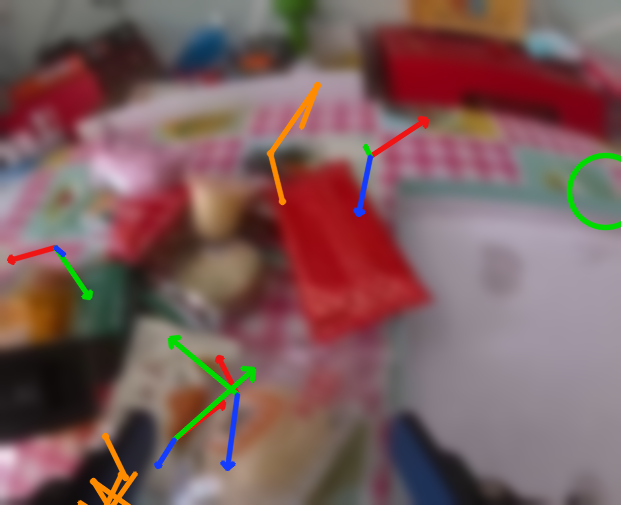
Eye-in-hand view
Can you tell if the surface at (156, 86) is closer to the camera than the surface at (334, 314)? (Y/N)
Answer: N
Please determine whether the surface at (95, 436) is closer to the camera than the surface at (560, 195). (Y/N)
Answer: Y
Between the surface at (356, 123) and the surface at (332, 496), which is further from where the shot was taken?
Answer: The surface at (356, 123)
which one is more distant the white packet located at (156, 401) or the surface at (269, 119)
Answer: The surface at (269, 119)
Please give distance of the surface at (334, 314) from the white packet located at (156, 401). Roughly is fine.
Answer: 10 cm
